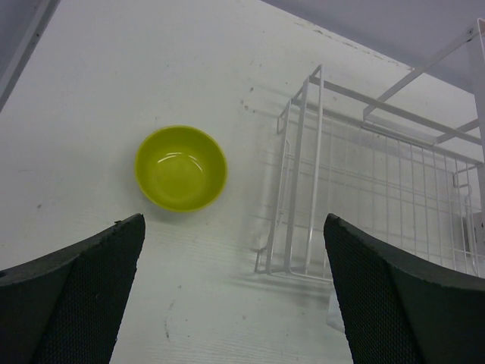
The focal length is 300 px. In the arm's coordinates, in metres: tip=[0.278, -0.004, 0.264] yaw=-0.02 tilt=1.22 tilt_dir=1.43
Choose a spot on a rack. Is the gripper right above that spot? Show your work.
Rack: pixel (364, 190)
Going straight down, the gripper lands at: (177, 271)
Error right in the image ≈ 0.301 m
Error up in the image ≈ 0.138 m
Image right, in the arm's axes = (cos(yaw), sin(yaw)) = (cos(-0.02), sin(-0.02)) = (1.000, -0.020)
Image up, in the arm's axes = (-sin(yaw), cos(yaw)) = (0.020, 1.000)
Move = error right * image right + error up * image up = 0.301 * (1.000, -0.020) + 0.138 * (0.020, 1.000) = (0.304, 0.132) m
Goal = tip + move = (0.278, -0.004) + (0.304, 0.132) = (0.582, 0.128) m
Length of the move = sqrt(0.304^2 + 0.132^2) = 0.331 m
Lined up (within 0.02 m)? 0.331 >= 0.02, so no
